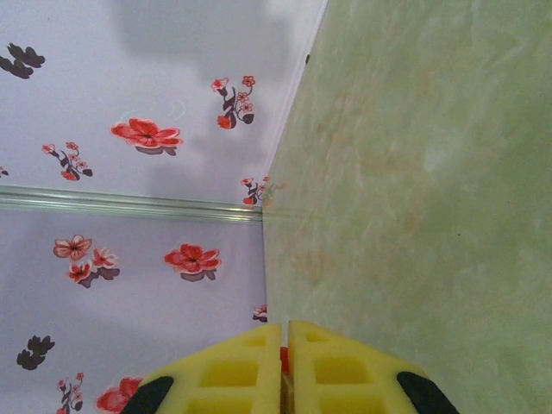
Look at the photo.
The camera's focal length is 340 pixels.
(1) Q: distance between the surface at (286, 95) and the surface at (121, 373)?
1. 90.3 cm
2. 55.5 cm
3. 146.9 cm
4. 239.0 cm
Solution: 2
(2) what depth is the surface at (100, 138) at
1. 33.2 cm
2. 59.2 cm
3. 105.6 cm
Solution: 2
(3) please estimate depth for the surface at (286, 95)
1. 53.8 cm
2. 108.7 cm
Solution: 1
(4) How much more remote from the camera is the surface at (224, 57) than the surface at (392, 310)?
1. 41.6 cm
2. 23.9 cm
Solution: 2
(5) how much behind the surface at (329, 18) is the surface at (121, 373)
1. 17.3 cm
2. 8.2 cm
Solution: 1
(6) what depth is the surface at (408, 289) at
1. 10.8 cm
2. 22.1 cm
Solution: 2
